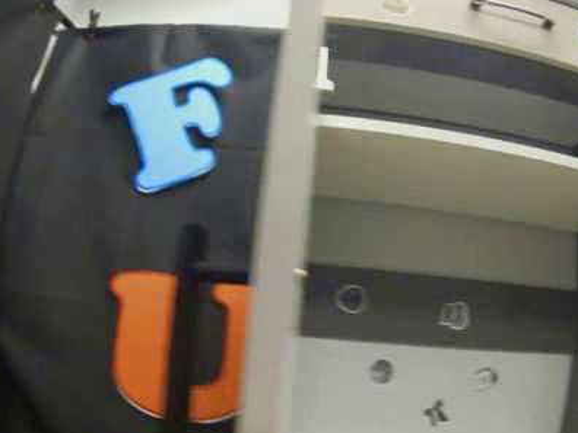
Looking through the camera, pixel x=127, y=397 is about 0.679m away.
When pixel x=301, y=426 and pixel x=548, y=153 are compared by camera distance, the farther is pixel x=301, y=426.
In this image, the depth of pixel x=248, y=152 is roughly 0.866m.
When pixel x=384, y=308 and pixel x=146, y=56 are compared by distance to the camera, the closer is pixel x=384, y=308.
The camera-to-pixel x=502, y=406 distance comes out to 0.600m.
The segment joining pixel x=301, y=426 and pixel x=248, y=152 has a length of 0.552m.
